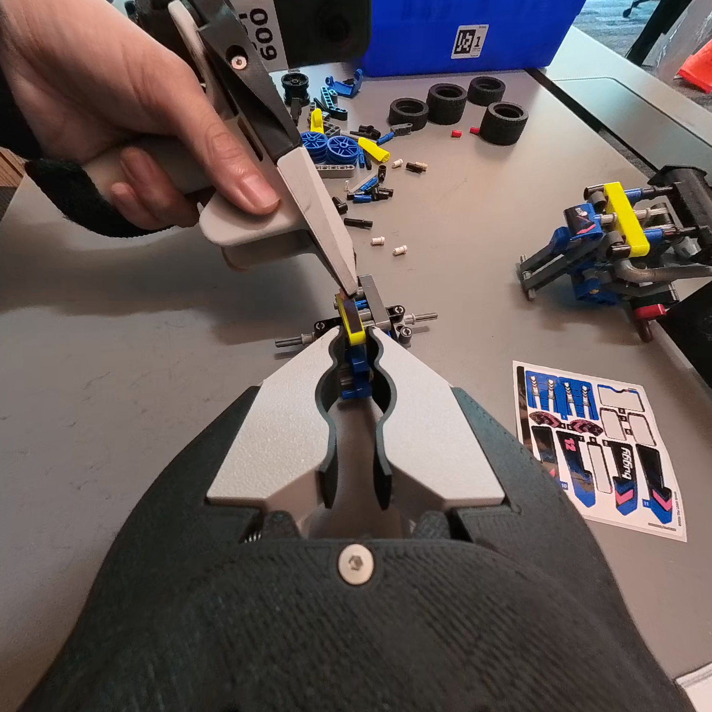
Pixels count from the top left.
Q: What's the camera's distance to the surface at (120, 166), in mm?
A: 150 millimetres, roughly.
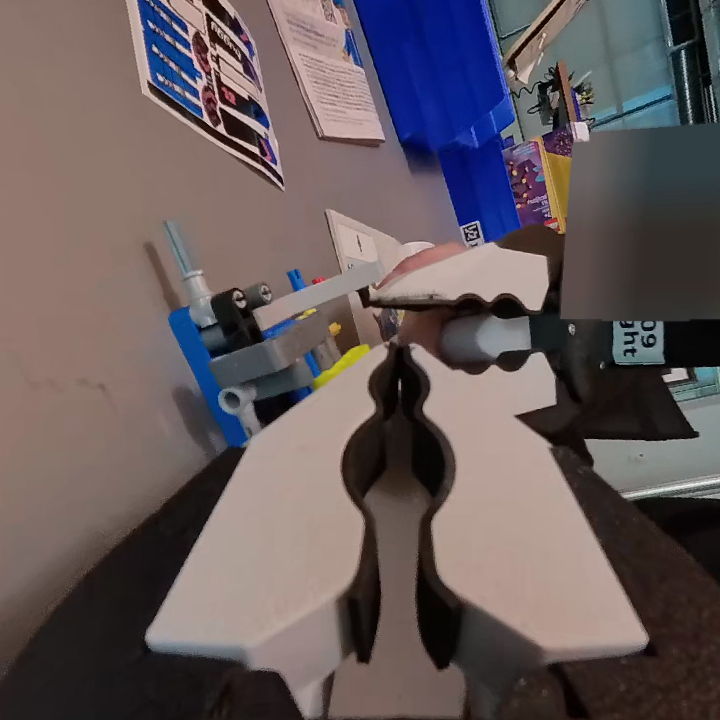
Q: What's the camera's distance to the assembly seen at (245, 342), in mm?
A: 152 millimetres, roughly.
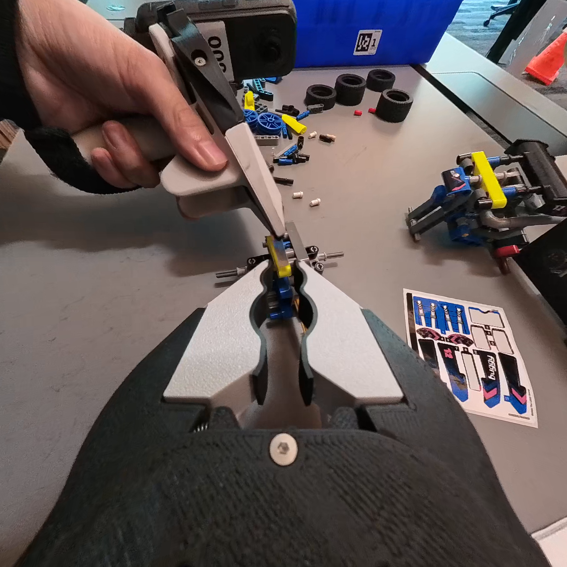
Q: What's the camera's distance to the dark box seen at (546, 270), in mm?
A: 190 millimetres, roughly.
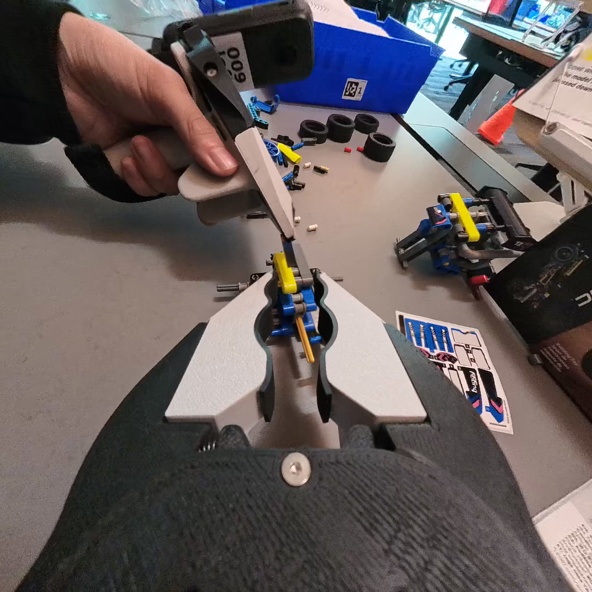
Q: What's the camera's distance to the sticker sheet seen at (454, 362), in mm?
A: 200 millimetres, roughly.
